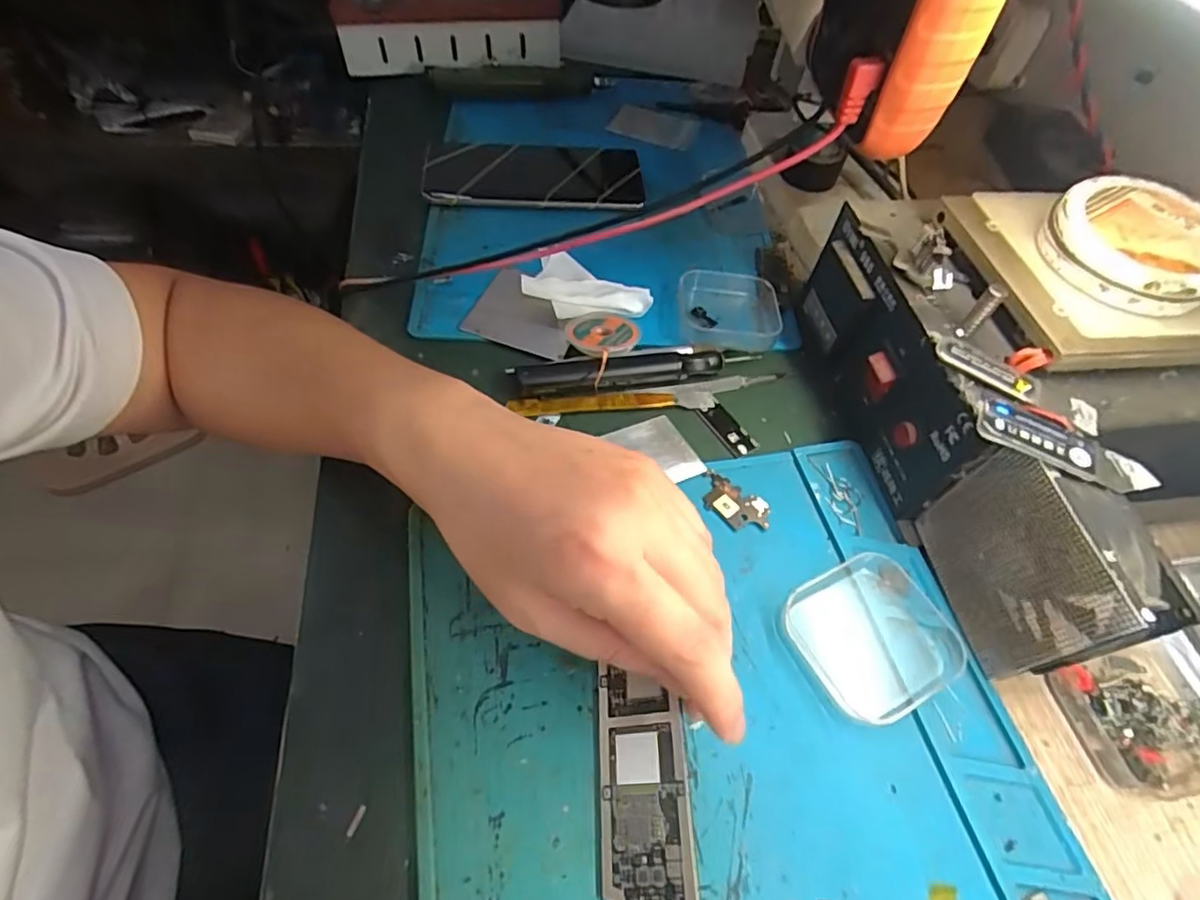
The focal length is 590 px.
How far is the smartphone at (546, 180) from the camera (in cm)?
44.6
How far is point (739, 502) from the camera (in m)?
0.304
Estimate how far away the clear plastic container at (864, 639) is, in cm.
26.8
